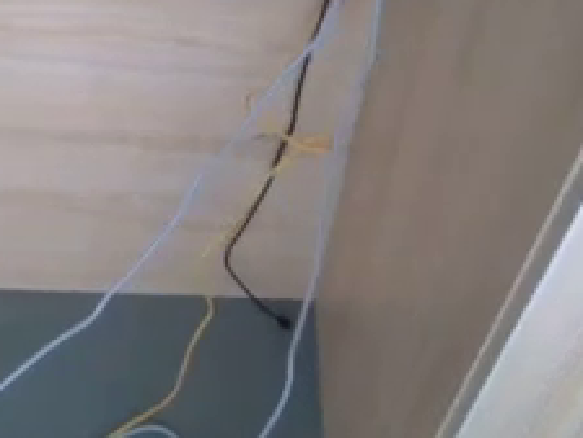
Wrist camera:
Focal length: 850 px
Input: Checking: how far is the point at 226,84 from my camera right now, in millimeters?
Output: 994 millimeters
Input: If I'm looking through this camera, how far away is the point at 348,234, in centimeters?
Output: 104.2 centimeters
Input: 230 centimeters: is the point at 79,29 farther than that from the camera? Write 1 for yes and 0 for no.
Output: 0
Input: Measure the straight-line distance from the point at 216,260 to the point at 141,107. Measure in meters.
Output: 0.275 meters
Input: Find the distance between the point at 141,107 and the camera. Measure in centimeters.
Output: 101.6 centimeters
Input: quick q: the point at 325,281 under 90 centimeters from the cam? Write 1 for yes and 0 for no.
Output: 0
